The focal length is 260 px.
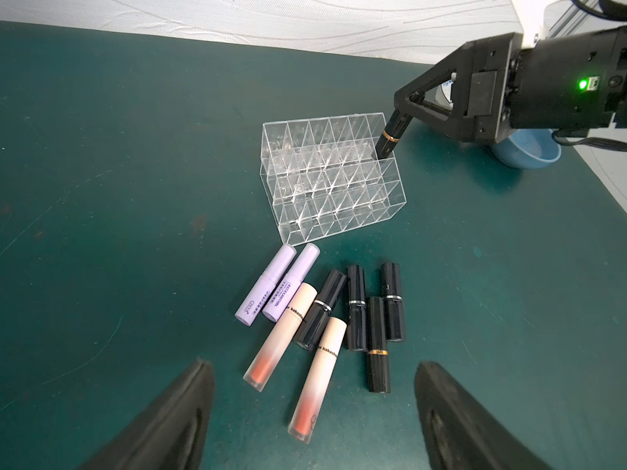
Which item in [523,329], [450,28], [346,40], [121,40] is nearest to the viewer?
[523,329]

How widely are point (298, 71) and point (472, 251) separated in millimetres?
354

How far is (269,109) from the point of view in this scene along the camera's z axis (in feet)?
1.172

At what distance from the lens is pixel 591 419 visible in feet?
0.937

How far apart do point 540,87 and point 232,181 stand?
273 millimetres

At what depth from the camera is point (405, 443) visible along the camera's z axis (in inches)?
9.22

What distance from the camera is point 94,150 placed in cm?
27.1

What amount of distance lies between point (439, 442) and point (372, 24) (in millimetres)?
545

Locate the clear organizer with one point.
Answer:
(329,179)

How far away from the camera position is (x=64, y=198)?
24.5 cm

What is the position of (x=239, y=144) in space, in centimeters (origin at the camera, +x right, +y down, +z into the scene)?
(-9.1, -10.4, 32.0)

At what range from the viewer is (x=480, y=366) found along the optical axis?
0.919 feet

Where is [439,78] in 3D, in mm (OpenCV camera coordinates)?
(100, -116, 205)

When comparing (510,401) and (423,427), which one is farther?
(510,401)

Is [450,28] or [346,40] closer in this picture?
[346,40]

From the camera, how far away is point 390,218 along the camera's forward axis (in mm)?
329

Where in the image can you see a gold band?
[389,137]

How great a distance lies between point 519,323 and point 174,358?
37.0 centimetres

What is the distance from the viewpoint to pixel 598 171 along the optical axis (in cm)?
51.1
